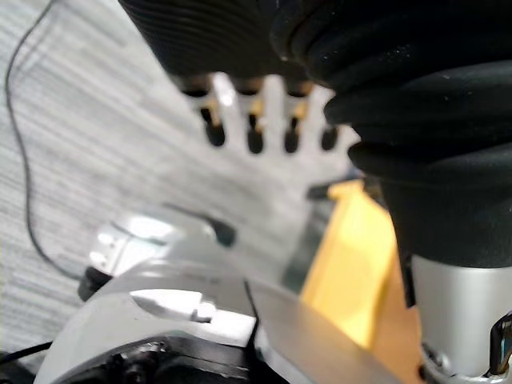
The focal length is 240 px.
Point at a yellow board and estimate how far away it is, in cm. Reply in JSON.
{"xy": [349, 272], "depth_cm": 48.3}
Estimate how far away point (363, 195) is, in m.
0.51
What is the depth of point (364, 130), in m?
0.06
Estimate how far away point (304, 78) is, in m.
0.10
